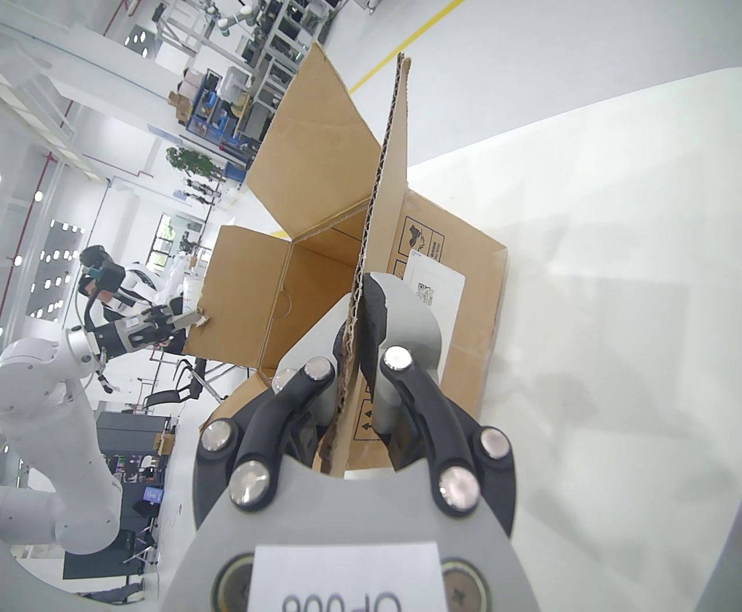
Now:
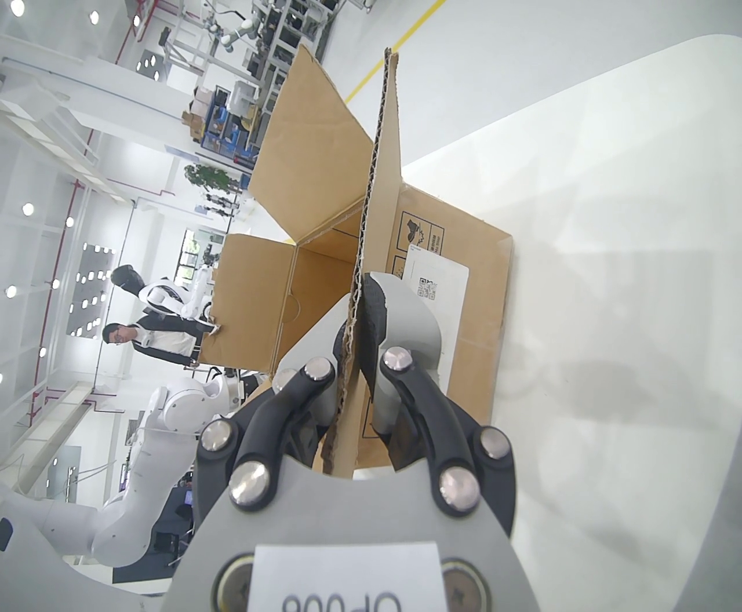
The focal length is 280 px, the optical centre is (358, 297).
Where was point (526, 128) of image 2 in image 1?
[550, 138]
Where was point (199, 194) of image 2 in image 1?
[179, 178]
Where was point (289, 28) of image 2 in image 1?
[289, 19]
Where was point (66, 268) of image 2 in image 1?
[30, 244]
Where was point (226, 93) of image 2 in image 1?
[217, 77]
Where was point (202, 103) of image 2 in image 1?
[191, 85]
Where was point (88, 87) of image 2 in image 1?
[72, 57]
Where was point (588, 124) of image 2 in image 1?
[616, 140]
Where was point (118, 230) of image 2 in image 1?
[89, 209]
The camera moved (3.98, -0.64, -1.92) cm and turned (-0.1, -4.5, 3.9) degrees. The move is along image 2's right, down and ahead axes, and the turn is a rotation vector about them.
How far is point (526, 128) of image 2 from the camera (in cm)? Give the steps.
Match in image 1: (550, 138)
Lens distortion: too large to triangulate
Estimated depth: about 31.2 cm
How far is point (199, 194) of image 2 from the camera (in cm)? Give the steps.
Match in image 1: (179, 178)
Lens distortion: small
Without the rotation = (179, 178) rotated by (0.1, 4.5, -3.9) degrees = (201, 194)
Shift in x = 201 - 199 = 2 px, too small to triangulate
Estimated depth: about 612.6 cm
